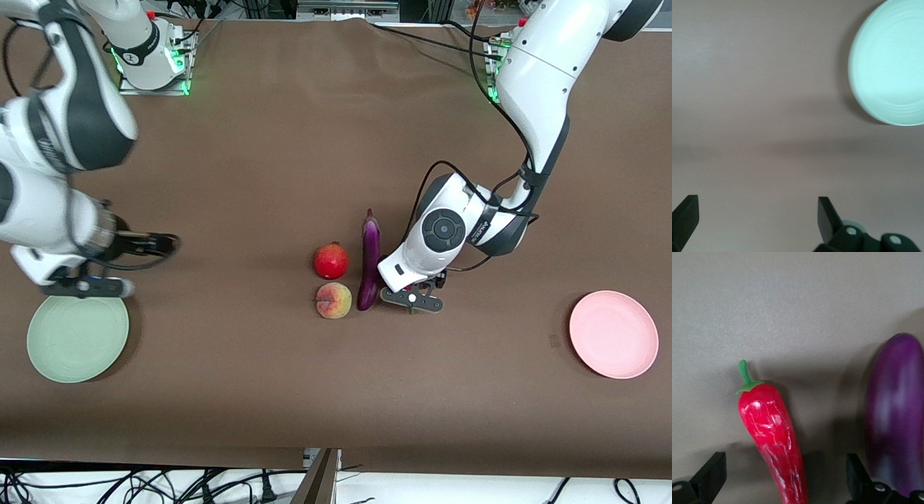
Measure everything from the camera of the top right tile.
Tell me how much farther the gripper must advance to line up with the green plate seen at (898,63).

21.5 centimeters.

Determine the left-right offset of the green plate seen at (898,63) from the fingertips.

Right by 23.7 centimeters.

